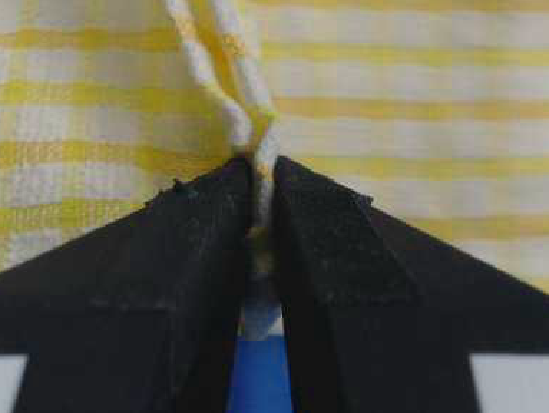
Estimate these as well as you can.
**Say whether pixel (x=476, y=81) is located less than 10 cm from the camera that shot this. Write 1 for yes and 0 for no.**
0

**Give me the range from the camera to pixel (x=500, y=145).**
Roughly 20.2 cm from the viewpoint.

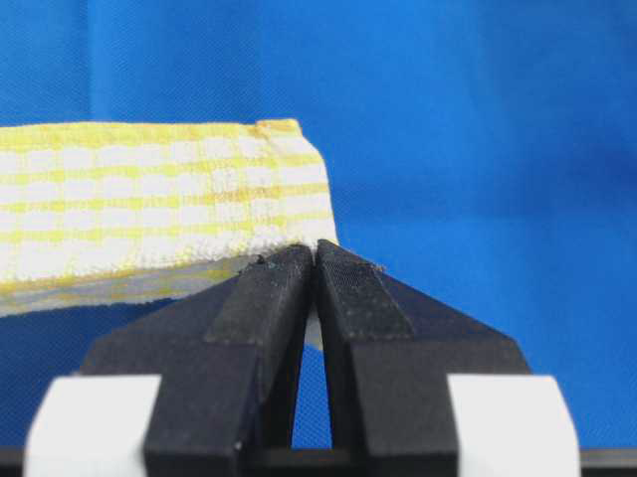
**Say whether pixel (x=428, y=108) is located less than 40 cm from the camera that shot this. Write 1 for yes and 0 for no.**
1

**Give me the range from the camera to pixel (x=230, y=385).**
Roughly 8.4 cm from the viewpoint.

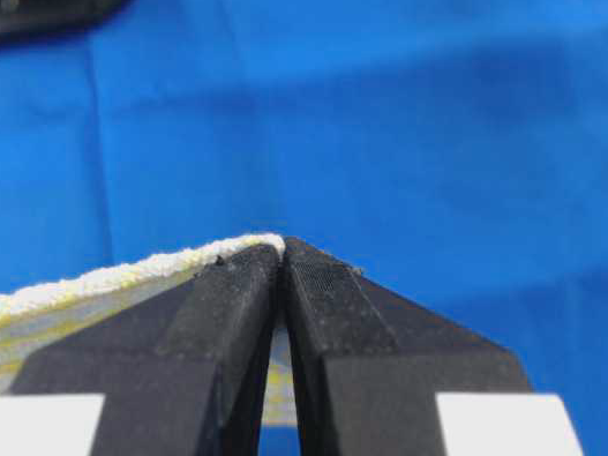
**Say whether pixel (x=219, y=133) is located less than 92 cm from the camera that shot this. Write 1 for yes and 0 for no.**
1

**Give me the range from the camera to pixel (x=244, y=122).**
Roughly 37.4 cm from the viewpoint.

